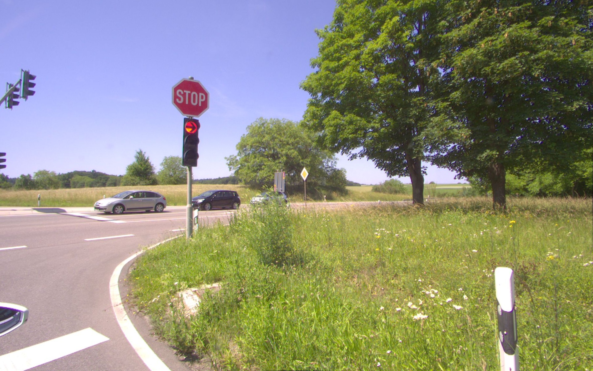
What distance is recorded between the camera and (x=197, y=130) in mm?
7470

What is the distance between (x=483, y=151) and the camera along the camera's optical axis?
36.9 feet

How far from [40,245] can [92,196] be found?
25.0 m

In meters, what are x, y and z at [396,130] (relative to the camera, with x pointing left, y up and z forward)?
(-4.53, 2.65, 13.81)

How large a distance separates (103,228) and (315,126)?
420 inches

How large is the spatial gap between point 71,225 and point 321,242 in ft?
39.0

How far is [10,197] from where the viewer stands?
28.9 meters

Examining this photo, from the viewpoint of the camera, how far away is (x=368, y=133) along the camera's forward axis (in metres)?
14.0

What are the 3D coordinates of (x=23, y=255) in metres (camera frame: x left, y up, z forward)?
(6.62, -1.48, 7.32)

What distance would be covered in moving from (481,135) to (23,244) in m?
15.4

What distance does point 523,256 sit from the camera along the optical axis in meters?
5.82

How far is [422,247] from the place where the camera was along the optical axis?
20.3ft

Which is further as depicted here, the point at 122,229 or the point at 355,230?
the point at 122,229

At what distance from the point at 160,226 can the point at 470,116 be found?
1375cm

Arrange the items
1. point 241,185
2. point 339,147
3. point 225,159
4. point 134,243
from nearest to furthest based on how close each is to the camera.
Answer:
point 134,243 → point 339,147 → point 225,159 → point 241,185

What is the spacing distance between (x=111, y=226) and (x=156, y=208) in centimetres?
783

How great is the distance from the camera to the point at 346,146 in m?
17.1

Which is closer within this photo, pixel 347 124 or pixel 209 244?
pixel 209 244

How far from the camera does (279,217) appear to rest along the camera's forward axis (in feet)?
17.5

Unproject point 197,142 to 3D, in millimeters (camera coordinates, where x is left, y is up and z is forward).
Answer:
(2438, 1163, 7460)

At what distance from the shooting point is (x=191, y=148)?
7.37 m

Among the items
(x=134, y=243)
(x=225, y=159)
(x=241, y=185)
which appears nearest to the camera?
(x=134, y=243)

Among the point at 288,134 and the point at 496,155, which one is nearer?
the point at 496,155
